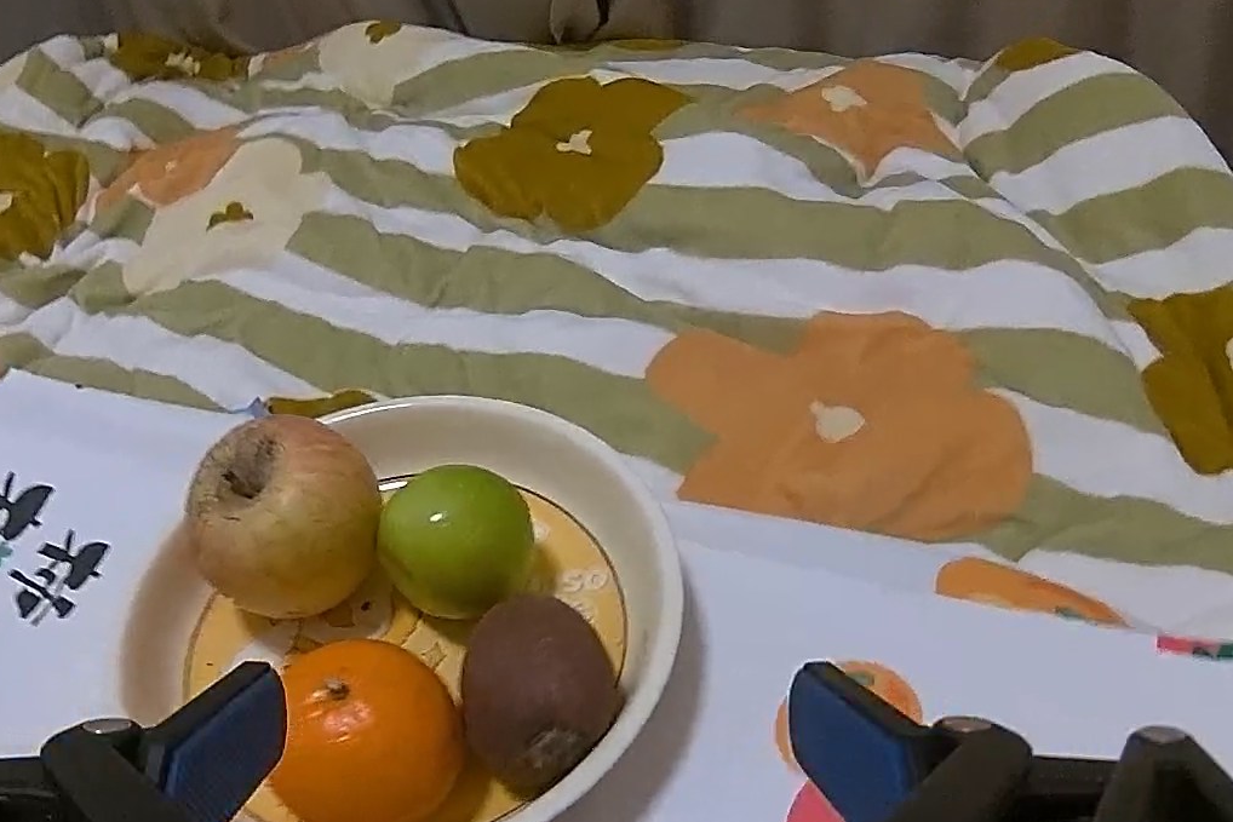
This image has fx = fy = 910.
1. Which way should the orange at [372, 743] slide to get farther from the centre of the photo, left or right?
left
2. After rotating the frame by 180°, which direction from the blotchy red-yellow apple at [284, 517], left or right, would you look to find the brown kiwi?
left
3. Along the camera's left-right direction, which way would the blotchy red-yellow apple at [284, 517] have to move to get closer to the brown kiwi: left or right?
right
